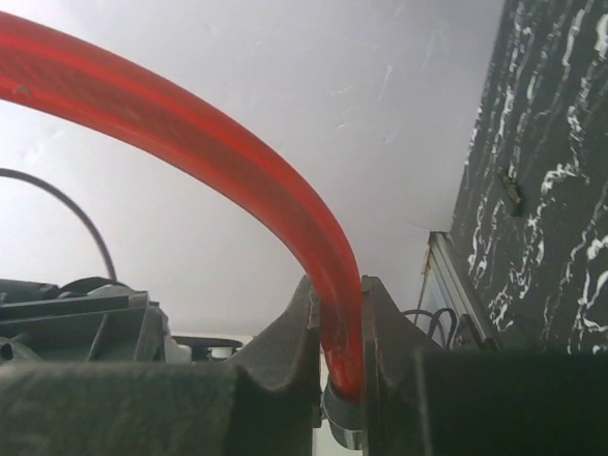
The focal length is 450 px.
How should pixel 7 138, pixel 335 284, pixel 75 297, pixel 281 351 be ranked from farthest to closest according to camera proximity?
pixel 7 138
pixel 75 297
pixel 335 284
pixel 281 351

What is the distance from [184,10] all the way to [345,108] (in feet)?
0.908

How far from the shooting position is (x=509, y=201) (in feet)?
1.720

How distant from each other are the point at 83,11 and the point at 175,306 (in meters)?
0.541

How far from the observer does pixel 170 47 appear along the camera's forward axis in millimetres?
699

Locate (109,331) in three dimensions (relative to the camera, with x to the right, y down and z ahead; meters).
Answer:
(-0.101, 0.054, 0.246)

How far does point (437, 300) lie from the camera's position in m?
0.802

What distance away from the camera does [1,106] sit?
0.754 m

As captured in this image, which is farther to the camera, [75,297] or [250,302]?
[250,302]

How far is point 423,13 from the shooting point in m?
0.658

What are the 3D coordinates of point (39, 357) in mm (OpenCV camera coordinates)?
(-130, 64, 237)

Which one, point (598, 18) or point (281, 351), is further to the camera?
point (598, 18)

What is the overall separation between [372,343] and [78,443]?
6.5cm

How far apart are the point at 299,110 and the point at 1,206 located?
555 mm

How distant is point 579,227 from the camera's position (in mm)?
390

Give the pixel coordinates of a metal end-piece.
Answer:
(342, 414)

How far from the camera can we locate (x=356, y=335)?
0.389ft

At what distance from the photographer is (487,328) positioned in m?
0.576
